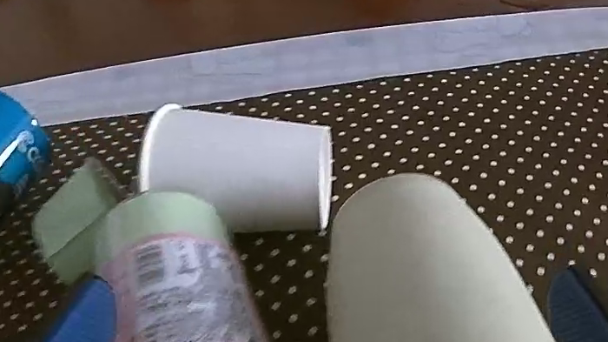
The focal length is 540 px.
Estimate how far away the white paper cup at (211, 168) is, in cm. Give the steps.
True size ≈ 9.5 cm
Edge pixels: (139, 158), (331, 187)
Size in the image = √((331 − 139)² + (187 − 158)²) = 194 px
Depth = focal length × true size ÷ size in the image = 540 × 9.5 ÷ 194 = 26.4 cm
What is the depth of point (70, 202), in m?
0.246
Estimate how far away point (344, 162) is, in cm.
32.5
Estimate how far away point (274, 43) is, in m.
0.446
